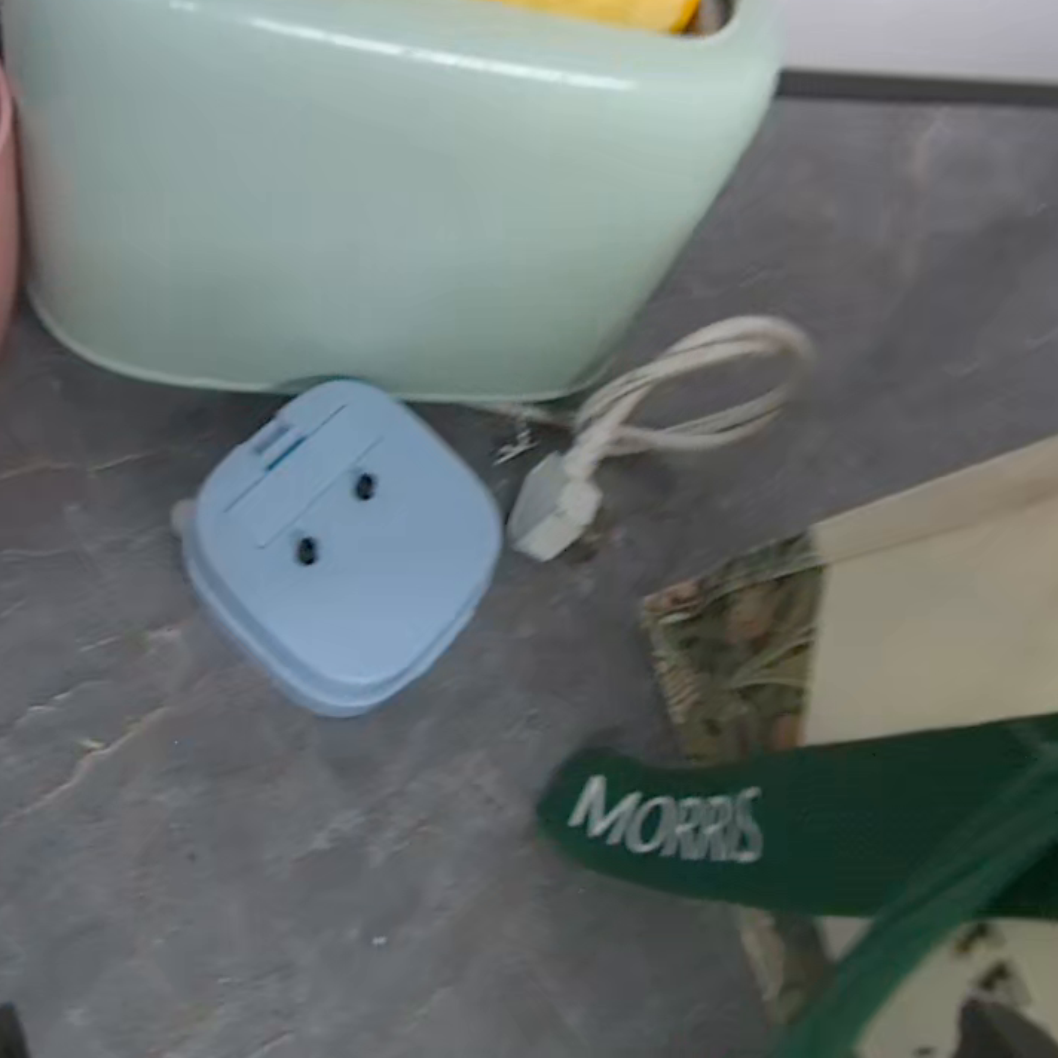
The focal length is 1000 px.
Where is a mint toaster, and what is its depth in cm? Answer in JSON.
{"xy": [348, 177], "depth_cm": 27.7}
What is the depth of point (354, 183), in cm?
27.9
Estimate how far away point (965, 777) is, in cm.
20.2
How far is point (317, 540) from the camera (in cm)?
31.8
